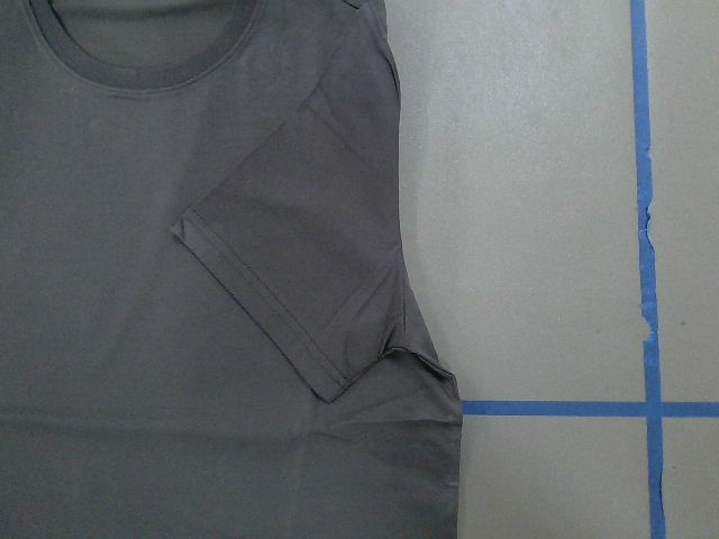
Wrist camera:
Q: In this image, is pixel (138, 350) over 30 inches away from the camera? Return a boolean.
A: false
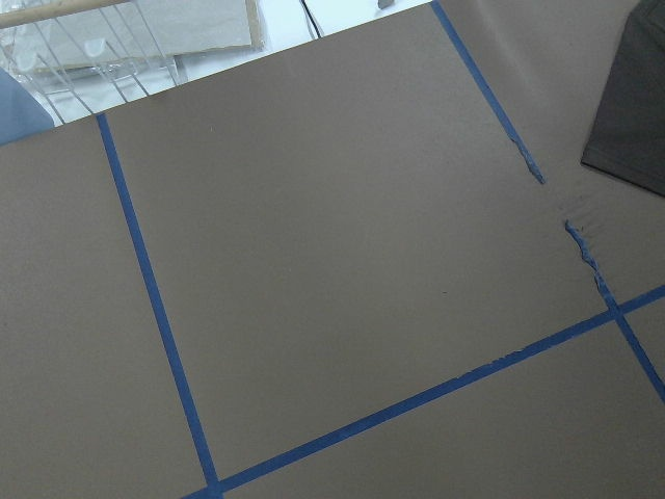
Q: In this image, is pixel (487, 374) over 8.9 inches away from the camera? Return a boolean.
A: true
